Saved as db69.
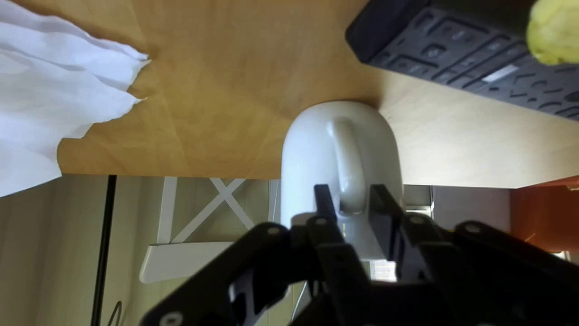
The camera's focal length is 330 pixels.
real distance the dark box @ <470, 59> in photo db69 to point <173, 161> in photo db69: 30.1cm
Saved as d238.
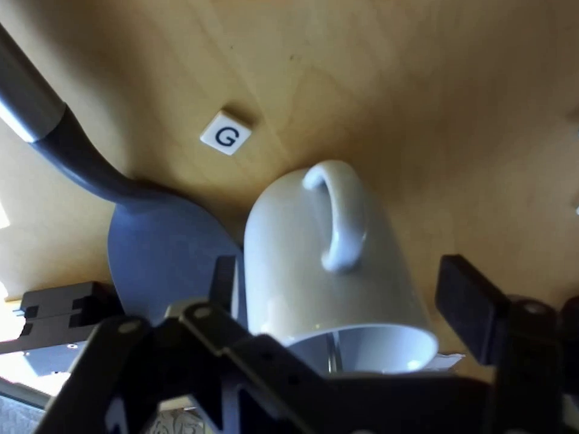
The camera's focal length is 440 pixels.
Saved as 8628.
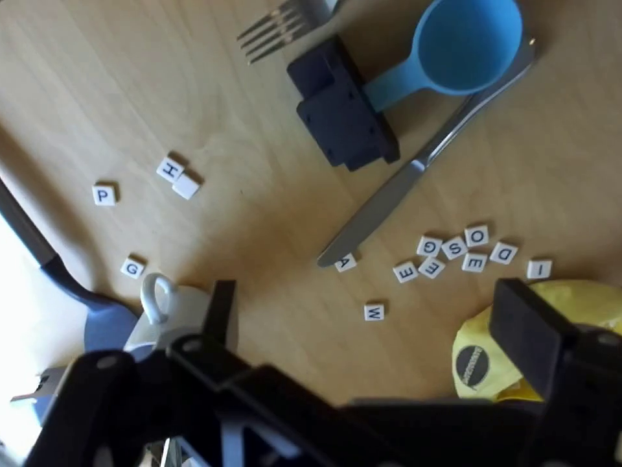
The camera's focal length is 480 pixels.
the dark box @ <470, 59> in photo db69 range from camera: 13.2cm
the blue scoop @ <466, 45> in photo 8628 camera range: 33.9cm
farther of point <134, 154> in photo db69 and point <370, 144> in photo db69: Point <134, 154> in photo db69
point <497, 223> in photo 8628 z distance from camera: 42.8cm
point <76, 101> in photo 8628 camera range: 37.9cm
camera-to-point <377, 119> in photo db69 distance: 20.3cm
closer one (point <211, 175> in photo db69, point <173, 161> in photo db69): Point <173, 161> in photo db69
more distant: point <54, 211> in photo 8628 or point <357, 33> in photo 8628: Point <54, 211> in photo 8628
